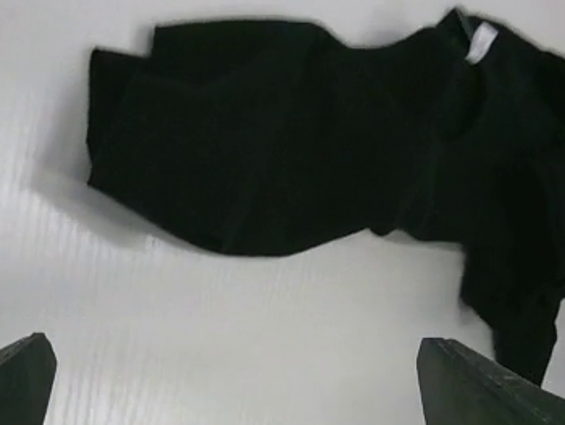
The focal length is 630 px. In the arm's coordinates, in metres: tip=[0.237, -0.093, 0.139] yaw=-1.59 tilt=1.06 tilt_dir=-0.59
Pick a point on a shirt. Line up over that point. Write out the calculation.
Shirt: at (359, 146)
Where the gripper would land: (25, 313)
Error right in the image ≈ 0.152 m
Error up in the image ≈ 0.073 m
Image right, in the arm's axes = (cos(yaw), sin(yaw)) = (cos(-1.59), sin(-1.59)) = (-0.019, -1.000)
Image up, in the arm's axes = (-sin(yaw), cos(yaw)) = (1.000, -0.019)
Move = error right · image right + error up · image up = 0.152 · (-0.019, -1.000) + 0.073 · (1.000, -0.019) = (0.070, -0.153) m
Target = tip + move = (0.237, -0.093) + (0.070, -0.153) = (0.307, -0.246) m
Length of the move = √(0.070² + (-0.153)²) = 0.168 m
Lined up to begin with (within 0.02 m)? 0.168 ≥ 0.02, so no
